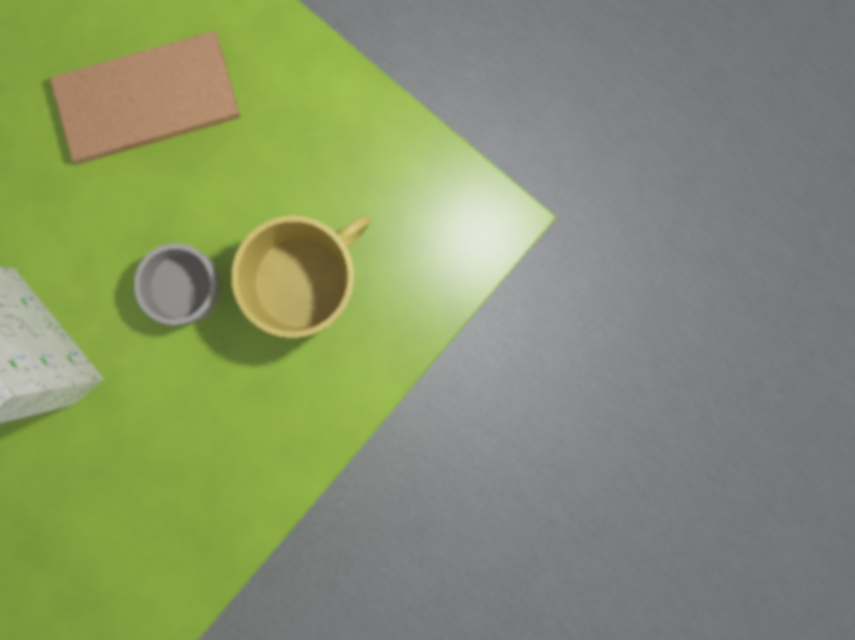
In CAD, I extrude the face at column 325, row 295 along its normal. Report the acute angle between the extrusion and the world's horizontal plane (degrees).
90
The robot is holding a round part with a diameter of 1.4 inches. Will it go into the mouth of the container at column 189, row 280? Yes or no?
yes
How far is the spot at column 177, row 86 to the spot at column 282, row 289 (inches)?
8.3
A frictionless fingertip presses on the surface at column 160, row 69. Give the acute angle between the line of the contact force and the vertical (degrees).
0
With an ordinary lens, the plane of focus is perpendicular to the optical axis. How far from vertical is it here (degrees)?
86
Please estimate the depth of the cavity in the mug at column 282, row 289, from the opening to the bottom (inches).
3.6
